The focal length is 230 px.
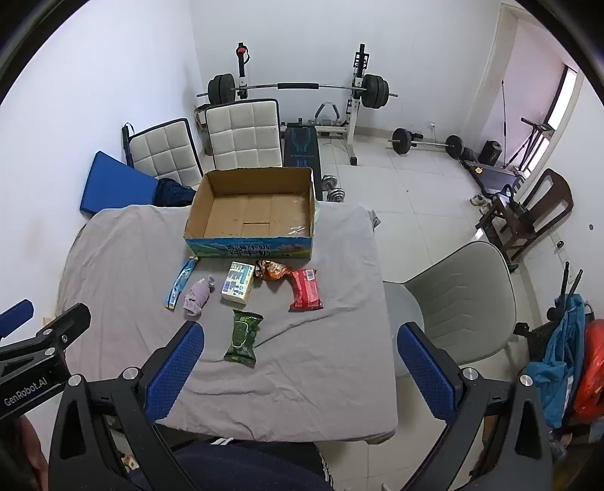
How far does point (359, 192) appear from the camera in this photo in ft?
5.66

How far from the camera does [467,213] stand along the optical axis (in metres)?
1.68

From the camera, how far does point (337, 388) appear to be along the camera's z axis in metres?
0.45

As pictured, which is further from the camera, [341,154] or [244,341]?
[341,154]

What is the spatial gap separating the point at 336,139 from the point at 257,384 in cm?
225.6

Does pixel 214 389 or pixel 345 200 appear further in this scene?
pixel 345 200

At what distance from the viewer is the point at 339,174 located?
182.5cm

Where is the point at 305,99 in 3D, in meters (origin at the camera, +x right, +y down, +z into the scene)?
(0.038, -1.435, 1.796)

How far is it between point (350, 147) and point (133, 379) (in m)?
2.25

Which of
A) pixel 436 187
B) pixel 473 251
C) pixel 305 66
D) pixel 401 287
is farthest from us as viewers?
pixel 436 187

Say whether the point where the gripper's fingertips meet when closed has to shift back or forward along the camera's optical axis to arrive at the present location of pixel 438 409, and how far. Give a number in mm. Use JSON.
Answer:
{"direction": "back", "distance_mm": 62}

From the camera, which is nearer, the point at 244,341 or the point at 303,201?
the point at 244,341

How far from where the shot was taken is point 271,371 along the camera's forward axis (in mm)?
461

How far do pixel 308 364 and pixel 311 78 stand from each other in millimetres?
2171

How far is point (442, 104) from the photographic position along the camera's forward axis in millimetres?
1725

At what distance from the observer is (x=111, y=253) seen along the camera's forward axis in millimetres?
591

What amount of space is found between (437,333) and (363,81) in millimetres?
1841

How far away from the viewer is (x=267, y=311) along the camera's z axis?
53.5 cm

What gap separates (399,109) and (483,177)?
1.21 metres

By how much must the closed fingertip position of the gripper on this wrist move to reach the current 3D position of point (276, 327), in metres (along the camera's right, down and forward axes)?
(-0.058, 0.126, 0.386)

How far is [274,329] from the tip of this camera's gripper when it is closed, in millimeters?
410

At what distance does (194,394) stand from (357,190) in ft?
5.53

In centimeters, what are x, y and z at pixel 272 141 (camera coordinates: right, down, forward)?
(-15.1, -60.5, 112.0)

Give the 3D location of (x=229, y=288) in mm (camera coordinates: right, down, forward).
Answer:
(-168, 76, 522)

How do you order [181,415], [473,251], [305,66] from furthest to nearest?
[305,66], [473,251], [181,415]

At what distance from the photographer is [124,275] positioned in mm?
556

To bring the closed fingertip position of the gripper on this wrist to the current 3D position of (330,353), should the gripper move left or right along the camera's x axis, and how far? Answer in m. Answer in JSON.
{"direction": "right", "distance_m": 0.065}
